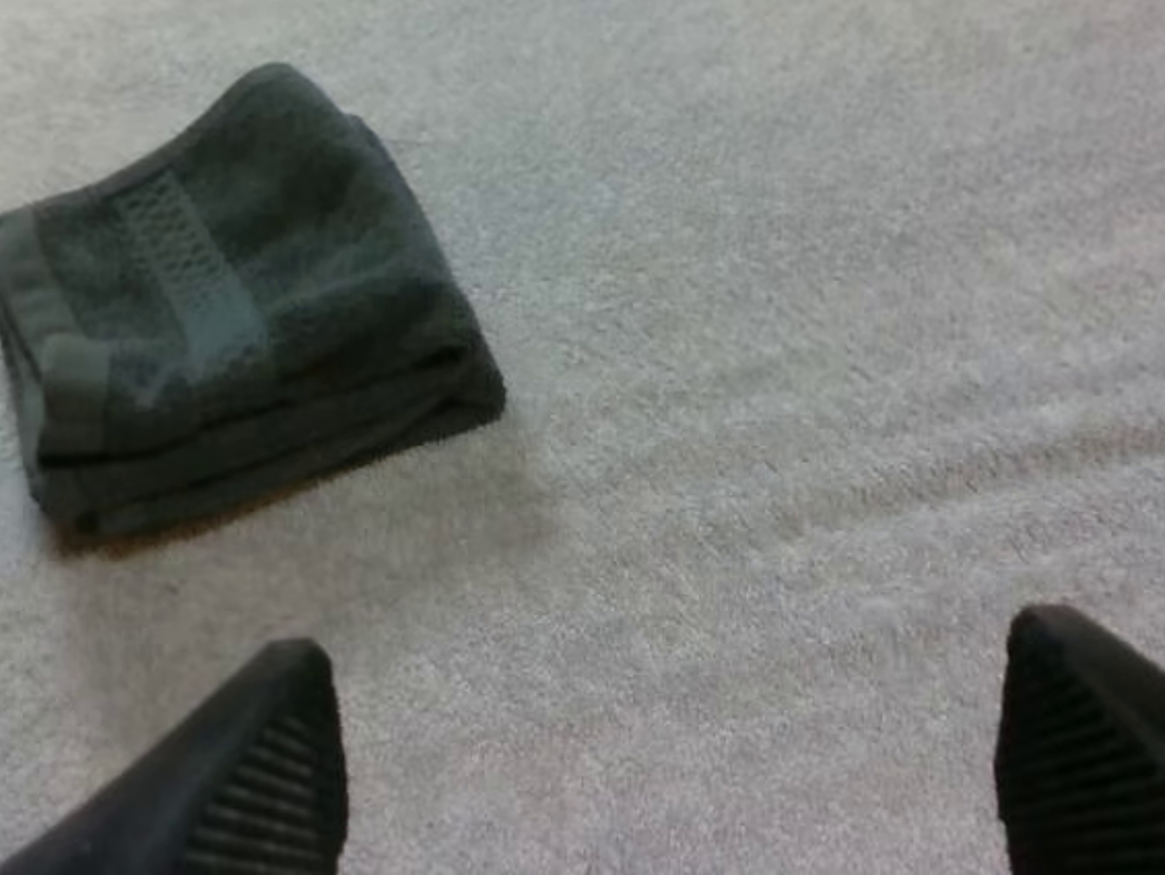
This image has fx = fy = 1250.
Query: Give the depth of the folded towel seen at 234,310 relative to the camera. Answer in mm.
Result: 419 millimeters
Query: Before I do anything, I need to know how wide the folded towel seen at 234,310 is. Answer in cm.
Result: 15.1 centimeters
